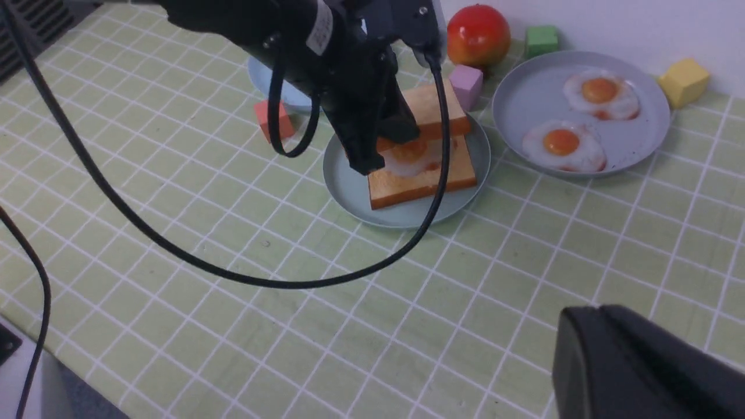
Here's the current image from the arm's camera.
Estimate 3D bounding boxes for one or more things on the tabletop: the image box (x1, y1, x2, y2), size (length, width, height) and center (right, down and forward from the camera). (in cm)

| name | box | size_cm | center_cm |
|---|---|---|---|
| yellow block | [658, 58, 710, 109] | [3.8, 3.5, 3.5] | [34.1, -13.6, 58.1] |

